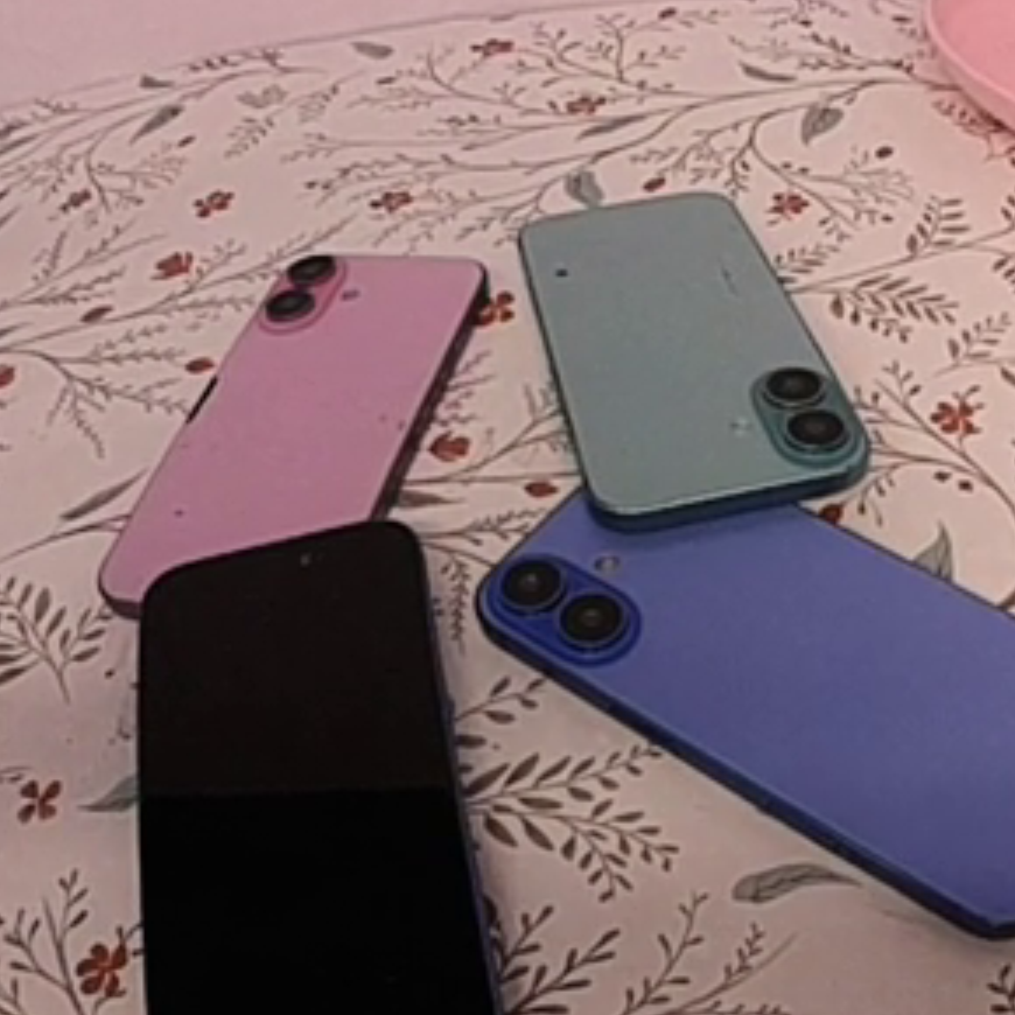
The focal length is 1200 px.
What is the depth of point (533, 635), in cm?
26.5
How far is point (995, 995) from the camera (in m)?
0.216
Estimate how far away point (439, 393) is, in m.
0.326
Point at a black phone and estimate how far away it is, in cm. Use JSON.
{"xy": [320, 964], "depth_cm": 21.8}
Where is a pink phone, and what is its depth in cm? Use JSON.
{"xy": [306, 428], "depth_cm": 31.2}
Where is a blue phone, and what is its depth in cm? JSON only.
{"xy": [887, 712], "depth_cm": 25.0}
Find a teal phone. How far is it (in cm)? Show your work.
Pixel: (701, 397)
Opposite edges: (558, 391), (804, 323)
Size in pixels = sqrt((804 - 558)^2 + (391 - 323)^2) = 255 px
Real size ≈ 7.0 cm
Depth = focal length * real size / size in pixels = 1200 * 7.0 / 255 = 32.9 cm
